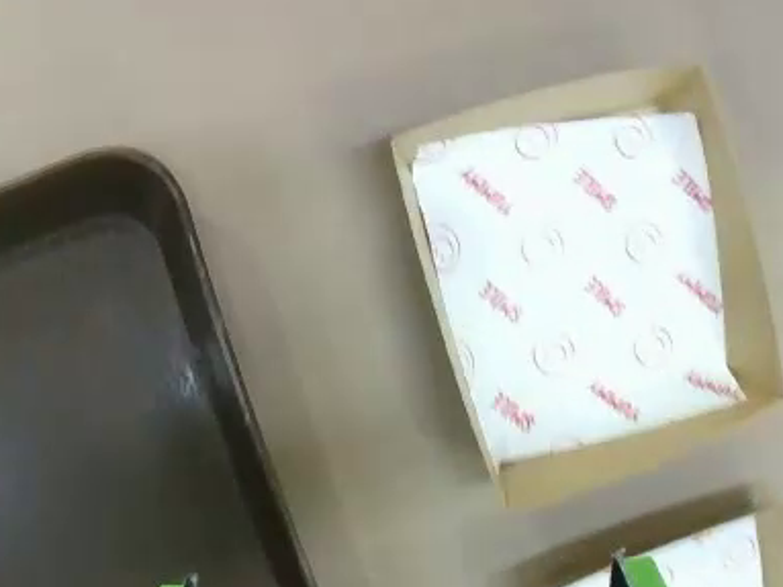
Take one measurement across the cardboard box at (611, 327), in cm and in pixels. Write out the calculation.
True span ≈ 15.5 cm
Opposite edges: (541, 91), (654, 467)
Apparent span = √((654 - 541)² + (467 - 91)²) = 393 px
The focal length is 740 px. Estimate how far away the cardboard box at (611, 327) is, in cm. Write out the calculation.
Distance = focal length × true span / apparent span = 740 × 15.5 / 393 = 29.2 cm
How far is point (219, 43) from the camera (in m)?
0.268
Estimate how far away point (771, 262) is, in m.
0.312
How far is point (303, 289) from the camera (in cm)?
28.3
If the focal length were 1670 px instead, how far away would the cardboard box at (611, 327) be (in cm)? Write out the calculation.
Distance = focal length × true span / apparent span = 1670 × 15.5 / 393 = 65.9 cm
